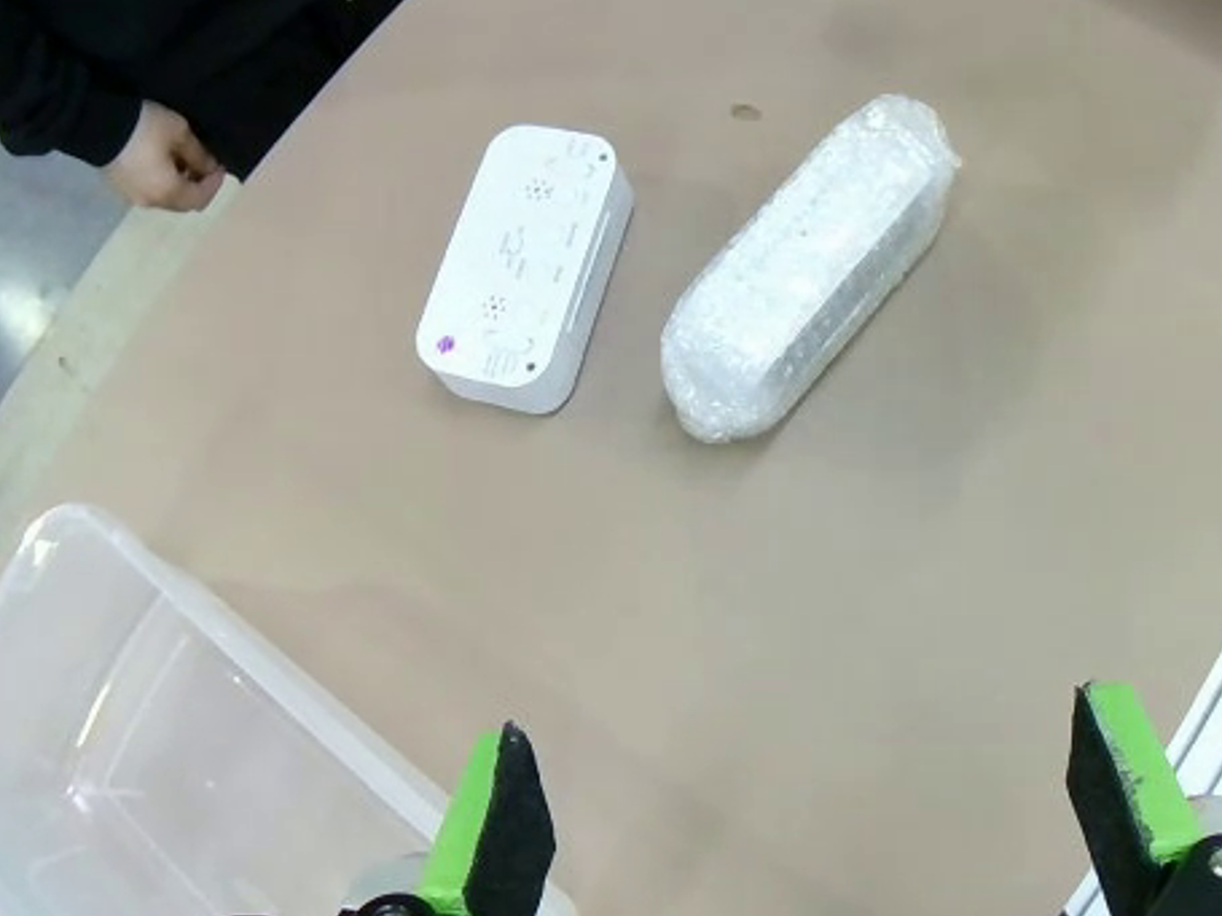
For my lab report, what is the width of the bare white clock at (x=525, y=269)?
Around 8.0 centimetres, I'd say.

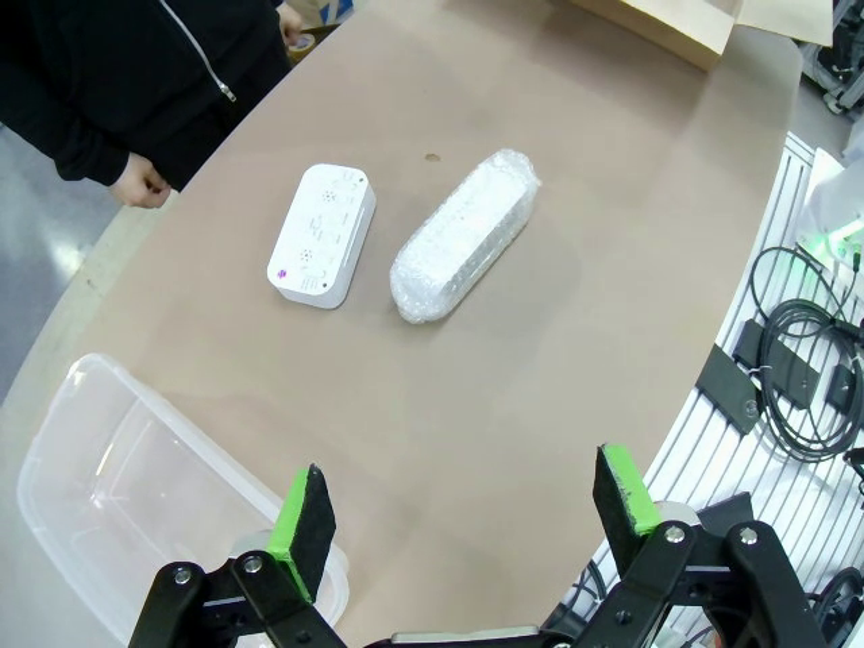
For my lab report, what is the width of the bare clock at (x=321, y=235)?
Around 8.0 centimetres, I'd say.

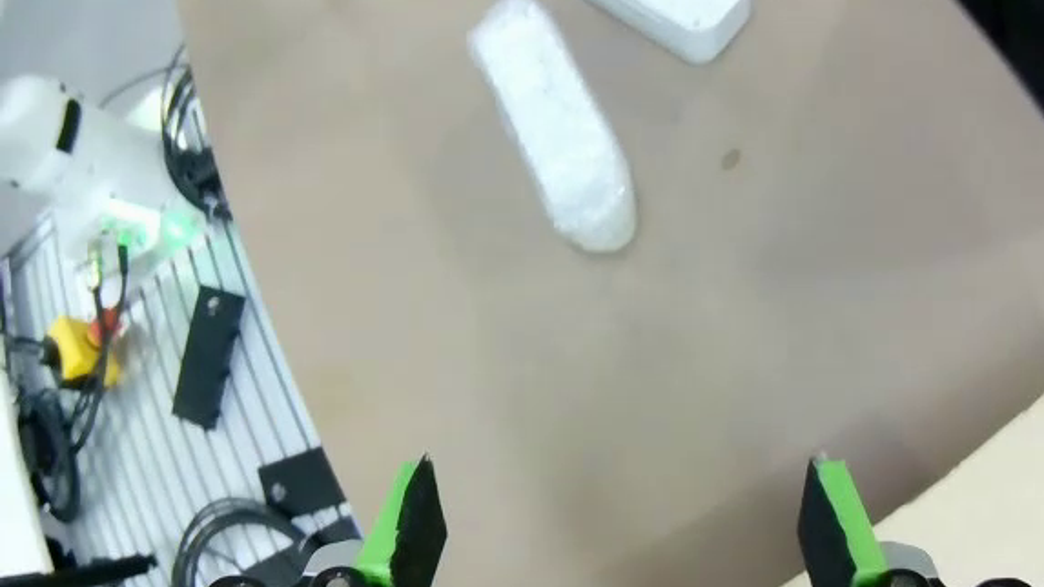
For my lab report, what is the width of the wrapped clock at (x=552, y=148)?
Around 5.3 centimetres, I'd say.

